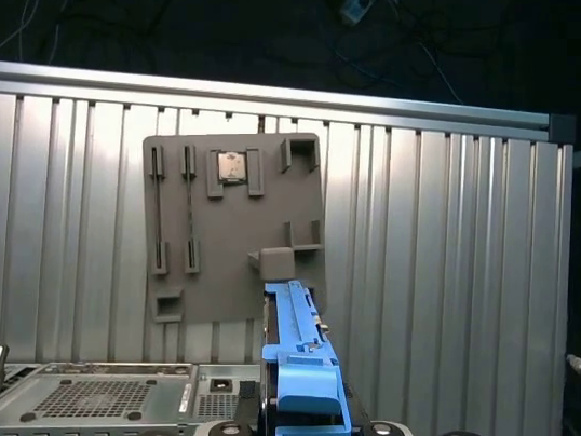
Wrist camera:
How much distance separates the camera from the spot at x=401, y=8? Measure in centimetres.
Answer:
142.3 centimetres
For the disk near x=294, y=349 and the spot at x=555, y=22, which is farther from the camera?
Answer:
the spot at x=555, y=22
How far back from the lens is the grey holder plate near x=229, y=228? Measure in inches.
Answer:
19.5 inches
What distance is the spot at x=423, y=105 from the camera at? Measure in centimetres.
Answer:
54.8 centimetres
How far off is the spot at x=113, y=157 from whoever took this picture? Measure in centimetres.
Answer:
48.9 centimetres
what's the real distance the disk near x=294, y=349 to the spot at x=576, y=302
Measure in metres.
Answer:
1.677 metres
